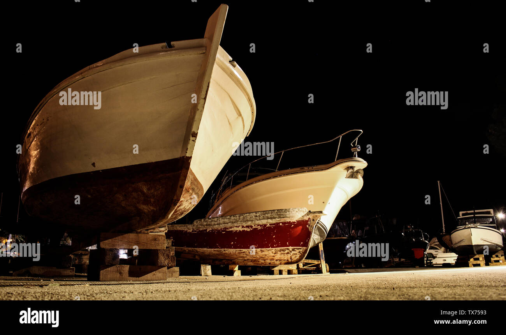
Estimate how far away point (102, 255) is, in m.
3.17
